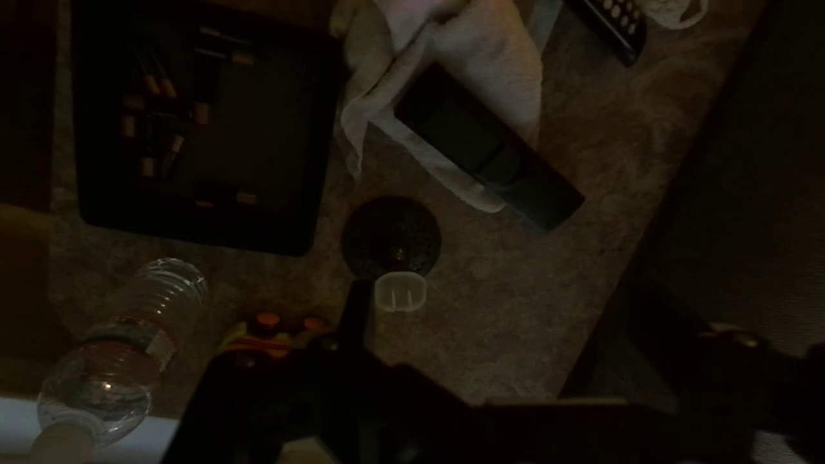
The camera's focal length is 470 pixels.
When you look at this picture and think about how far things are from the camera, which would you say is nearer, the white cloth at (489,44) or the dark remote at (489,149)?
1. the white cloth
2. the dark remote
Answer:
1
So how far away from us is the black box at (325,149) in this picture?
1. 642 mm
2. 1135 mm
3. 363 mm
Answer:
3
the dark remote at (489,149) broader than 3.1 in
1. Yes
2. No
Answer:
2
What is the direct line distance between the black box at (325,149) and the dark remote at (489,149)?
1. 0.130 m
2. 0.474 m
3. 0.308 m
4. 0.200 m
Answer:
1
